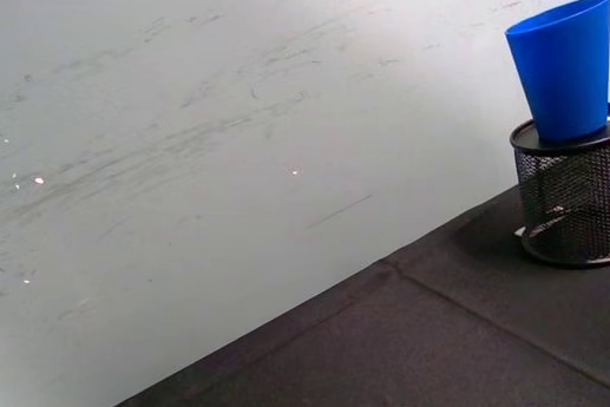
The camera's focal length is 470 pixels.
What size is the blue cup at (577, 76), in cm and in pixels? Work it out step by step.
True size ≈ 9.3 cm
Endpoints: (555, 8), (595, 129)
Size in pixels = √((595 − 555)² + (129 − 8)²) = 127 px
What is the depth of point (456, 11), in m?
0.695
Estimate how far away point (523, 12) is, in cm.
73.0
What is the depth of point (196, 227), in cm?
67.7
